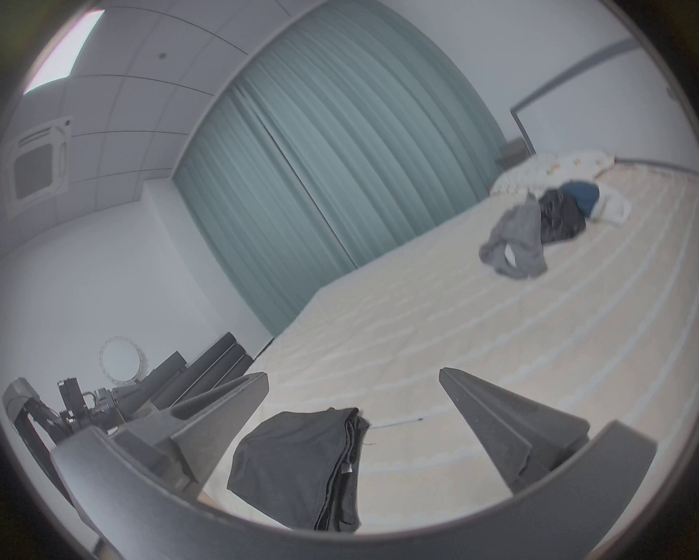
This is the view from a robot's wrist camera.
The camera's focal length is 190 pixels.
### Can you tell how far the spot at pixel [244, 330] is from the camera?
2.199 m.

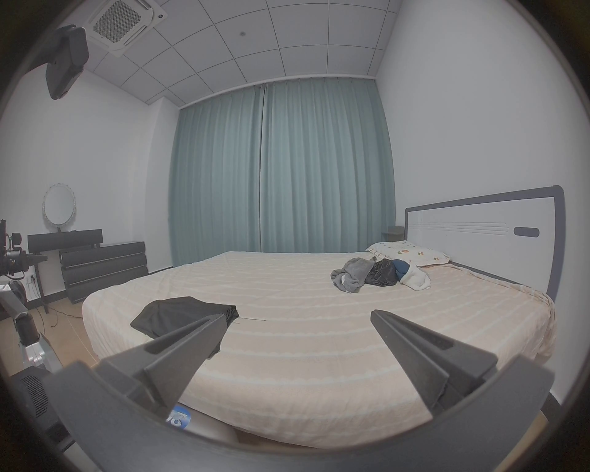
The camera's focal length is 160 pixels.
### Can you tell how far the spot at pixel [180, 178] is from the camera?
2.104 m.

